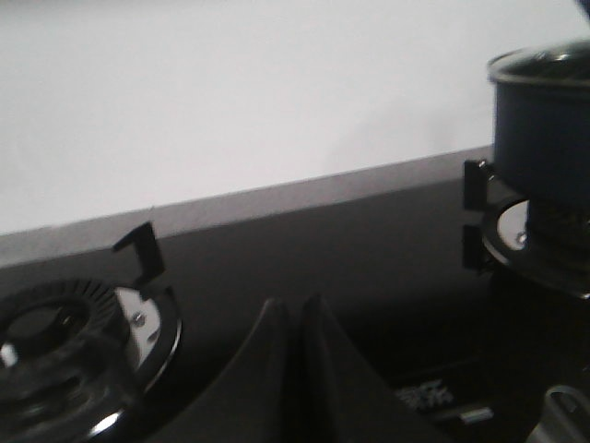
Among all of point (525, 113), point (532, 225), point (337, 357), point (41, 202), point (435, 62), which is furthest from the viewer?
point (435, 62)

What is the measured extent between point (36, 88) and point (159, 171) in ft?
0.495

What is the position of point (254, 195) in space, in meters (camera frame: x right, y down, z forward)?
(-0.052, -0.007, 0.569)

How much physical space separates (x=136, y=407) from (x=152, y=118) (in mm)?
337

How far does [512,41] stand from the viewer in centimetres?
58.0

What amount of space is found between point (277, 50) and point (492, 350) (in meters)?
0.386

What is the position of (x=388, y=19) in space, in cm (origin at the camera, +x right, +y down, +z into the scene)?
(11.0, -21.4, 53.8)

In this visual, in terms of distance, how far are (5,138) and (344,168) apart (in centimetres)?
39.2

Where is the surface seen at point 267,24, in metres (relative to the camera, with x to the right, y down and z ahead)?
(-0.031, -0.198, 0.510)

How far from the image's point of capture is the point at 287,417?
0.083 m

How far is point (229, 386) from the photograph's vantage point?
7.1 cm

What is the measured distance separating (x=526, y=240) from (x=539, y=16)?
0.384m

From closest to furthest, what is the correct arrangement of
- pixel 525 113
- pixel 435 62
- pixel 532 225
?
pixel 525 113, pixel 532 225, pixel 435 62

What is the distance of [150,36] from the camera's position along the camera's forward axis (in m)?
0.487

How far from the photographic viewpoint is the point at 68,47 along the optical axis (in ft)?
1.522

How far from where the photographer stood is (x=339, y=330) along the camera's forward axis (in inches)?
3.62

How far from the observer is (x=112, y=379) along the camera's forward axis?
28.2 cm

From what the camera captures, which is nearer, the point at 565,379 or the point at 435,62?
the point at 565,379

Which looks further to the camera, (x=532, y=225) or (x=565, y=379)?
(x=532, y=225)

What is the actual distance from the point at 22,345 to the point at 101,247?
0.636ft

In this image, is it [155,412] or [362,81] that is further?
[362,81]

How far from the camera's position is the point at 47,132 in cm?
49.0

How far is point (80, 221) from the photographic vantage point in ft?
1.745
